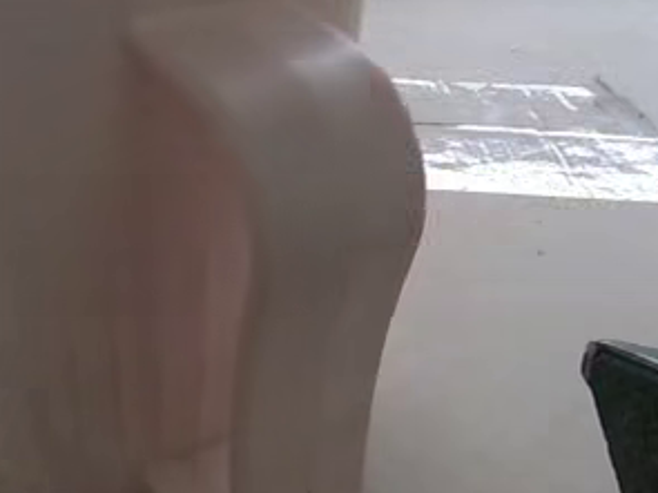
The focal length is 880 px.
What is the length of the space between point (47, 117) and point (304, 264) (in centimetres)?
3.0

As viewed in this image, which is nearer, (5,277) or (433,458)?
(5,277)

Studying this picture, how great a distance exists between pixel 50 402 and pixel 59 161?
0.125 ft

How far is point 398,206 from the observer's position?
8.7 centimetres

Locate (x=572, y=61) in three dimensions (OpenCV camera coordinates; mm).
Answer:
(71, -55, 278)

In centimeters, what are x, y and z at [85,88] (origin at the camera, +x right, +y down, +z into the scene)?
(-2.4, -1.6, 8.7)

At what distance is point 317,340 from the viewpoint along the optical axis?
89 millimetres

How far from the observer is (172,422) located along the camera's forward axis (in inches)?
4.52

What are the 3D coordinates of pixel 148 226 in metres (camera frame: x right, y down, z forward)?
(-0.020, -0.002, 0.097)

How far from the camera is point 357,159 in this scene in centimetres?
8.4

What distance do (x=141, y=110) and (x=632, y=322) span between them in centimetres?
12.4

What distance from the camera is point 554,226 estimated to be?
208 millimetres

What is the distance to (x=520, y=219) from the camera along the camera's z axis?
0.684 ft

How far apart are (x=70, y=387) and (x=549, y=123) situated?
17.1 centimetres

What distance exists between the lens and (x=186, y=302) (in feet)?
0.338

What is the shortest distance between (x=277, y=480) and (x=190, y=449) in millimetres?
25

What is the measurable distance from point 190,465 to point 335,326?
41mm

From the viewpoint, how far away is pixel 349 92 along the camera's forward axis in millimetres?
85

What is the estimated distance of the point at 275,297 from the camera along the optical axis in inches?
3.30
